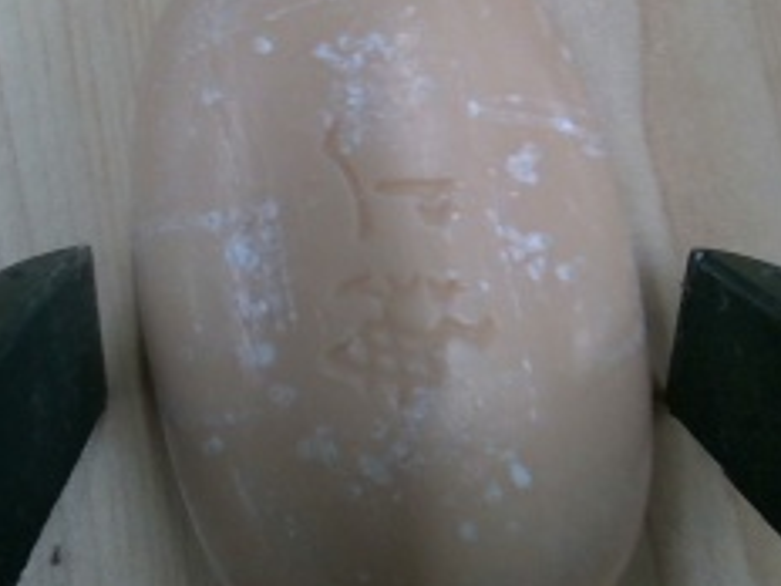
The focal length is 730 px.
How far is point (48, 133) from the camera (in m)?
0.107
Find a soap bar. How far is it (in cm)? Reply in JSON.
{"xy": [392, 311], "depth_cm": 7.6}
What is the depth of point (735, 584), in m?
0.098
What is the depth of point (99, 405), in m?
0.100
